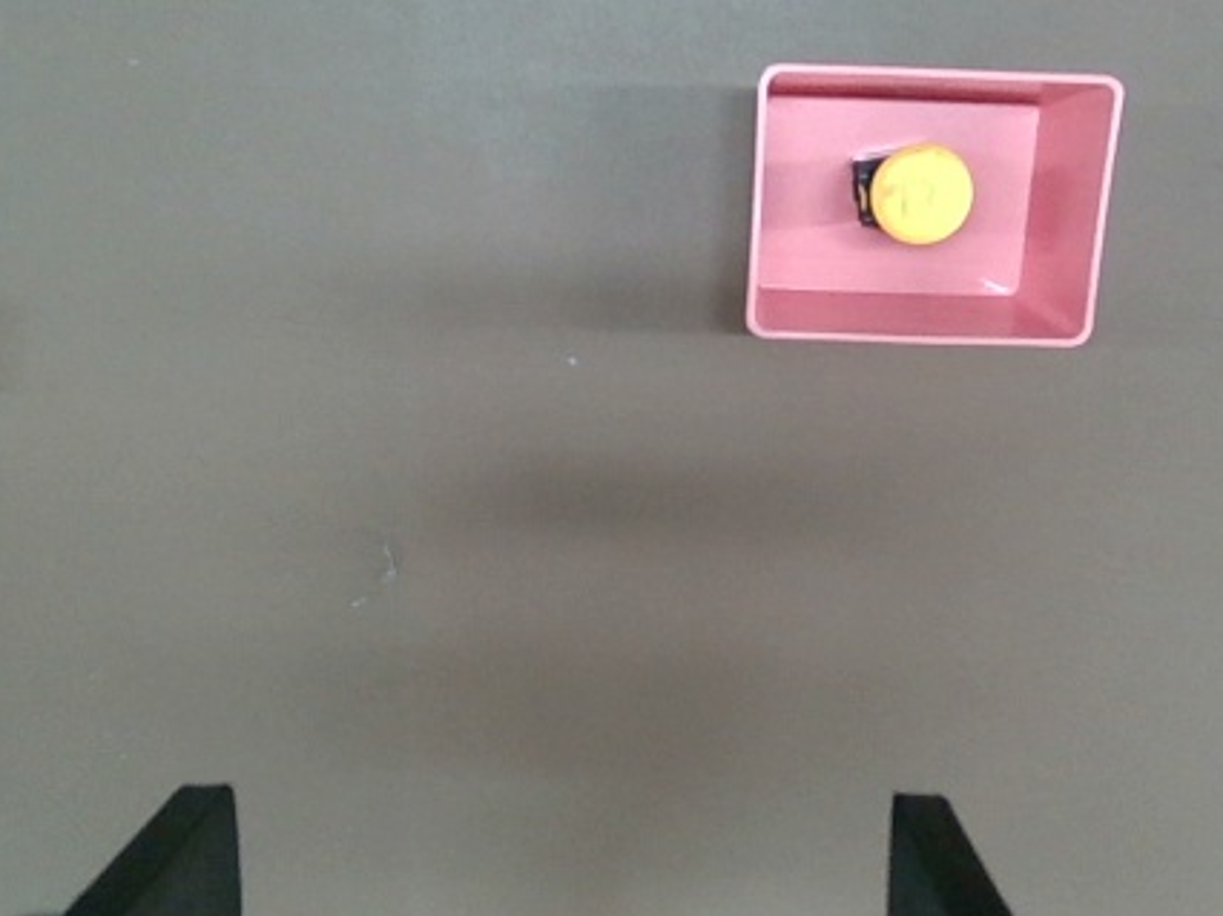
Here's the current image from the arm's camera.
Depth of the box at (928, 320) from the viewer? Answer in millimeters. Somewhere near 491 millimeters.
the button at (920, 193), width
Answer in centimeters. Around 4.0 centimeters, I'd say.
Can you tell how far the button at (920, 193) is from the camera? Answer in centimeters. 43.3 centimeters.
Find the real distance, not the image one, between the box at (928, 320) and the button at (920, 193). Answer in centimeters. The distance is about 7.5 centimeters.
